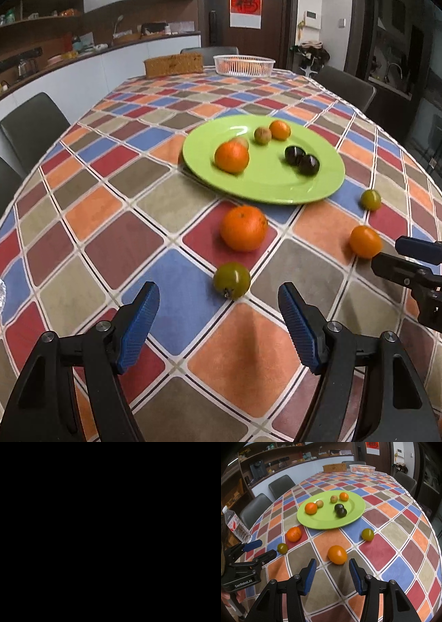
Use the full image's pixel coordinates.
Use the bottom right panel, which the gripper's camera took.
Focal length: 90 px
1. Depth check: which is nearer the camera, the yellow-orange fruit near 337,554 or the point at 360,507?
the yellow-orange fruit near 337,554
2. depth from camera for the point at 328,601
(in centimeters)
about 11.6 cm
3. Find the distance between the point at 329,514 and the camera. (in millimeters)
about 244 mm
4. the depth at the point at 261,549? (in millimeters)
about 210 mm
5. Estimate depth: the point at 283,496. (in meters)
about 0.474 m
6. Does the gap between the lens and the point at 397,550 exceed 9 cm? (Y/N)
Y
